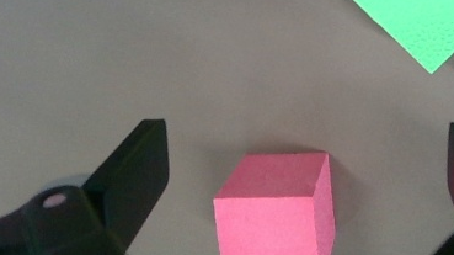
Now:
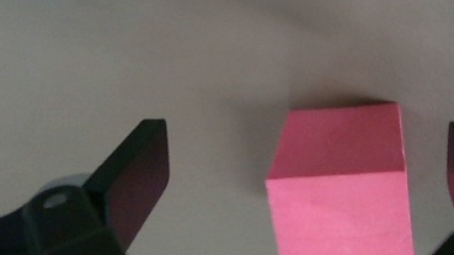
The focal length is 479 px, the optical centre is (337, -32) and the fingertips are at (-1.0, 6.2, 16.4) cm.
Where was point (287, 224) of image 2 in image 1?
[227, 236]
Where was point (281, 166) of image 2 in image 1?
[227, 190]
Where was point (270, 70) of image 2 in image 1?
[231, 122]
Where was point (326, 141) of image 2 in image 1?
[264, 174]
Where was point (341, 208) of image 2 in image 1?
[267, 225]
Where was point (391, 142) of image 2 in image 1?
[309, 176]
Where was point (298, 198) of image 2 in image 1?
[236, 215]
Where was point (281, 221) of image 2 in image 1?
[223, 233]
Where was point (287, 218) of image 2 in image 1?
[227, 231]
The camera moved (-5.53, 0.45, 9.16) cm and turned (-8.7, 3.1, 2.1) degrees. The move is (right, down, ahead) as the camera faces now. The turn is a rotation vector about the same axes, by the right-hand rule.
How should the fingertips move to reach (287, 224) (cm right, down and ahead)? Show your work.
Match in image 1: (227, 236)
Lens distortion: small
Corrected for the turn = (227, 236) rotated by (8.7, -3.1, -2.1) degrees = (216, 154)
Disparity in x = 216 − 287 = -71 px
Pixels from centre = 216 − 337 = -121 px
Depth = (focal length × move right − pixels from centre × move ahead) ÷ disparity = (479 × (-5.53) − (-121) × 9.16) ÷ (-71) = (-2648.87 − (-1108.36)) ÷ (-71) = -1540.51 ÷ (-71) = 21.7 cm
Right of the camera = (x − centre x) × depth ÷ focal length = (287 − 337) × 21.7 ÷ 479 = -2.3 cm
Down from the camera = (y − centre y) × depth ÷ focal length = (224 − (-32)) × 21.7 ÷ 479 = 11.6 cm
Offset = (right, down, depth) − fingertips = (-2.3, 11.6, 21.7) − (-1.0, 6.2, 16.4) = (-1.3, 5.4, 5.3) cm
Between the fingers? no
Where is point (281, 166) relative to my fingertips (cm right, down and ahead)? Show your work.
Match in image 1: (227, 190)
Lens distortion: small
Corrected for the turn = (227, 190) rotated by (8.7, -3.1, -2.1) degrees = (213, 113)
Disparity in x = 213 − 281 = -68 px
Pixels from centre = 213 − 337 = -124 px
Depth = (focal length × move right − pixels from centre × move ahead) ÷ disparity = (479 × (-5.53) − (-124) × 9.16) ÷ (-68) = (-2648.87 − (-1135.84)) ÷ (-68) = -1513.03 ÷ (-68) = 22.3 cm
Right of the camera = (x − centre x) × depth ÷ focal length = (281 − 337) × 22.3 ÷ 479 = -2.6 cm
Down from the camera = (y − centre y) × depth ÷ focal length = (166 − (-32)) × 22.3 ÷ 479 = 9.2 cm
Offset = (right, down, depth) − fingertips = (-2.6, 9.2, 22.3) − (-1.0, 6.2, 16.4) = (-1.6, 3.0, 5.9) cm
Between the fingers? no
